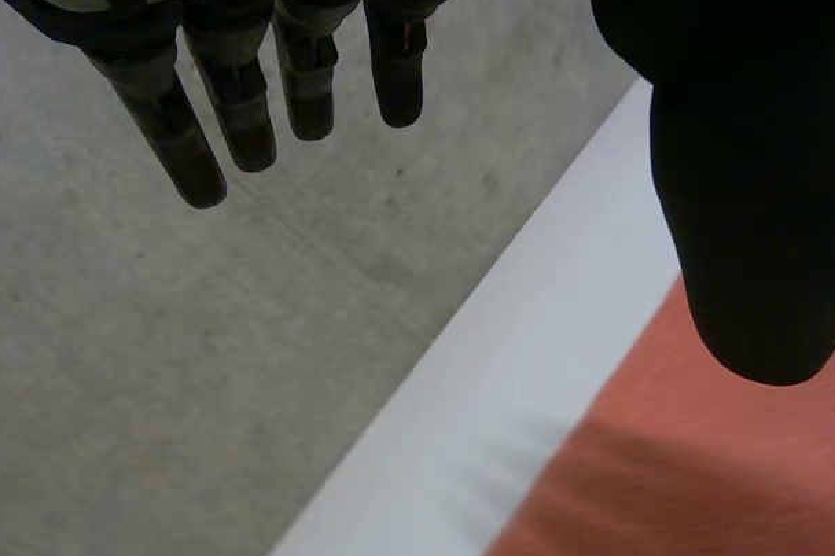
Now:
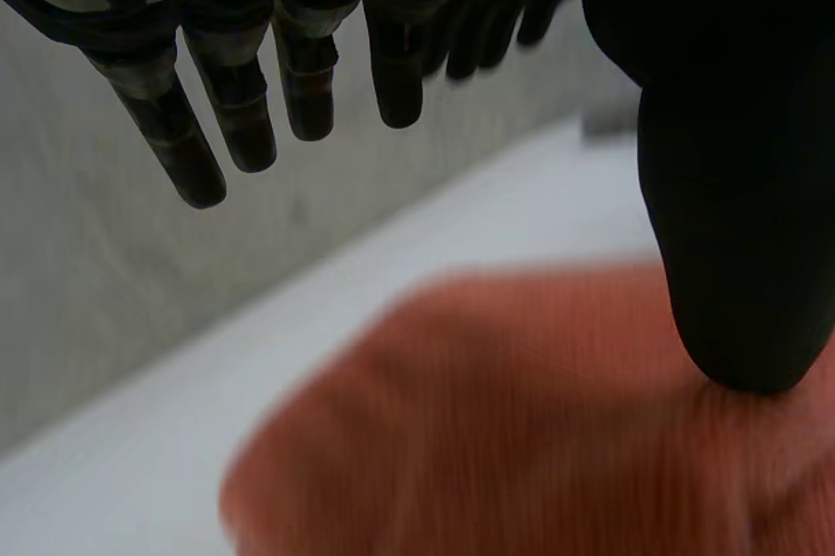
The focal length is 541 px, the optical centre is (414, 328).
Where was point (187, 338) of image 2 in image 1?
[435, 324]
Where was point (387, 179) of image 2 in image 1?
[556, 114]
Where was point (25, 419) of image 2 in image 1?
[338, 429]
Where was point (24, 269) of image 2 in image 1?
[298, 307]
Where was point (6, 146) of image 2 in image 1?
[255, 212]
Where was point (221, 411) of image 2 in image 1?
[523, 361]
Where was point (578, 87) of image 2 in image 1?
out of view
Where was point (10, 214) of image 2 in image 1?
[275, 266]
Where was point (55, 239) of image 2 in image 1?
[311, 274]
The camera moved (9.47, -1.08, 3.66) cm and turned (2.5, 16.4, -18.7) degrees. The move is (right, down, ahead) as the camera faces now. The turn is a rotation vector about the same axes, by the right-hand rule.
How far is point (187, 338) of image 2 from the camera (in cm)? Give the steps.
Match in image 1: (435, 324)
Lens distortion: small
Without the rotation = (435, 324) rotated by (-2.5, -16.4, 18.7) degrees = (276, 329)
Parallax in x = 276 - 187 = 89 px
Pixels from centre = 276 - 414 = -138 px
Depth = (focal length * move right - pixels from centre * move ahead) / parallax = (541 * 9.47 - (-138) * 3.66) / 89 = (5123.27 - (-505.08)) / 89 = 5628.35 / 89 = 63.2 cm
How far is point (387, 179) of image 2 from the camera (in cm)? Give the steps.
Match in image 1: (556, 114)
Lens distortion: small
Without the rotation = (556, 114) rotated by (-2.5, -16.4, 18.7) degrees = (453, 179)
Parallax in x = 453 - 387 = 66 px
Pixels from centre = 453 - 414 = 39 px
Depth = (focal length * move right - pixels from centre * move ahead) / parallax = (541 * 9.47 - 39 * 3.66) / 66 = (5123.27 - 142.74) / 66 = 4980.53 / 66 = 75.5 cm
